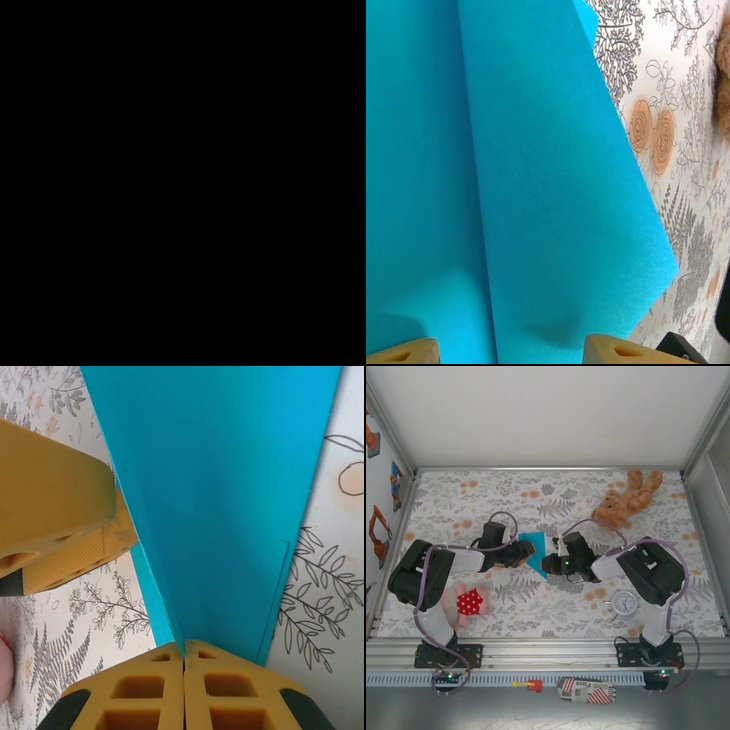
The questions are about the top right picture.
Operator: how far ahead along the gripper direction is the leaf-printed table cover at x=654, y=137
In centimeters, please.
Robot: 13 centimeters
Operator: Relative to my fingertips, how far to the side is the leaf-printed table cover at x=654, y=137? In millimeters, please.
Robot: 82 millimeters to the right
